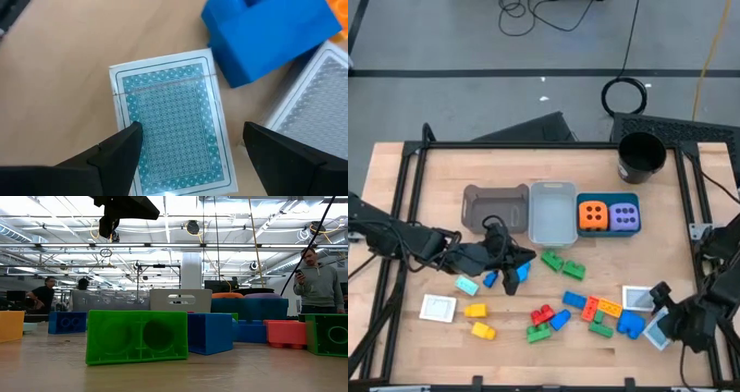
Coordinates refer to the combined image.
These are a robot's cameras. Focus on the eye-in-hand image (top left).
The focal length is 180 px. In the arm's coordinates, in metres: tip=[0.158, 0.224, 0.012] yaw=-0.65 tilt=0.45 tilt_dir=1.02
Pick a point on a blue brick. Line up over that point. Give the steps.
Blue brick: pixel (267, 32)
Going straight down, the gripper lands at: (192, 129)
Offset right in the picture ≈ 0.043 m
Offset up in the picture ≈ 0.056 m
Picture right, in the arm's axes = (cos(yaw), sin(yaw)) = (cos(-0.65), sin(-0.65)) = (0.796, -0.605)
Picture up, in the arm's axes = (-sin(yaw), cos(yaw)) = (0.605, 0.796)
Move = offset right * picture right + offset up * picture up = 0.043 * (0.796, -0.605) + 0.056 * (0.605, 0.796) = (0.068, 0.019) m
New position = tip + move = (0.158, 0.224) + (0.068, 0.019) = (0.226, 0.243) m
Length of the move = sqrt(0.068^2 + 0.019^2) = 0.071 m
Already lined up (within 0.02 m)? 0.071 >= 0.02, so no
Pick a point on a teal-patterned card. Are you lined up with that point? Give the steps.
Teal-patterned card: pixel (174, 125)
Going straight down, the gripper lands at: (192, 129)
Offset right in the picture ≈ -0.011 m
Offset up in the picture ≈ 0.003 m
Picture right, in the arm's axes = (cos(yaw), sin(yaw)) = (cos(-0.65), sin(-0.65)) = (0.796, -0.605)
Picture up, in the arm's axes = (-sin(yaw), cos(yaw)) = (0.605, 0.796)
Move = offset right * picture right + offset up * picture up = -0.011 * (0.796, -0.605) + 0.003 * (0.605, 0.796) = (-0.007, 0.009) m
New position = tip + move = (0.158, 0.224) + (-0.007, 0.009) = (0.151, 0.233) m
Length of the move = sqrt((-0.007)^2 + 0.009^2) = 0.011 m
Lined up (within 0.02 m)? 0.011 < 0.02, so yes
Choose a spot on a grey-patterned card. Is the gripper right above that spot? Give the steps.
Grey-patterned card: pixel (312, 103)
Going straight down, the gripper lands at: (192, 129)
Offset right in the picture ≈ 0.083 m
Offset up in the picture ≈ 0.017 m
Picture right, in the arm's axes = (cos(yaw), sin(yaw)) = (cos(-0.65), sin(-0.65)) = (0.796, -0.605)
Picture up, in the arm's axes = (-sin(yaw), cos(yaw)) = (0.605, 0.796)
Move = offset right * picture right + offset up * picture up = 0.083 * (0.796, -0.605) + 0.017 * (0.605, 0.796) = (0.076, -0.037) m
New position = tip + move = (0.158, 0.224) + (0.076, -0.037) = (0.234, 0.187) m
Length of the move = sqrt(0.076^2 + (-0.037)^2) = 0.085 m
Lined up (within 0.02 m)? 0.085 >= 0.02, so no
